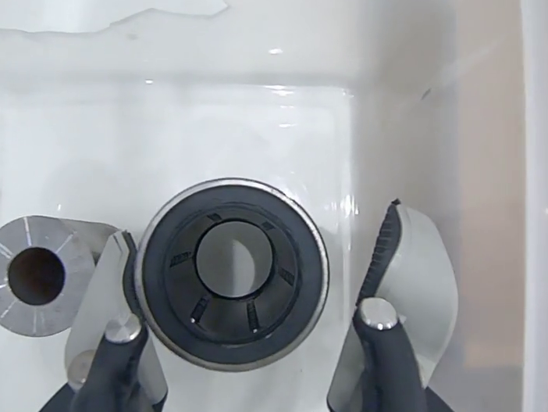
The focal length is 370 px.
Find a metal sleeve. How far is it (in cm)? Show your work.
Pixel: (32, 278)
Edges: (7, 329), (59, 219)
Span in pixels = √((59 − 7)² + (329 − 219)²) = 122 px
Physical span ≈ 3.8 cm
Distance from the camera = focal length × physical span / span in pixels = 370 × 3.8 / 122 = 11.5 cm
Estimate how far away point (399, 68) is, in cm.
13.6
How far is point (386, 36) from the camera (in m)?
0.131
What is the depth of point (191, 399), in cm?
16.5
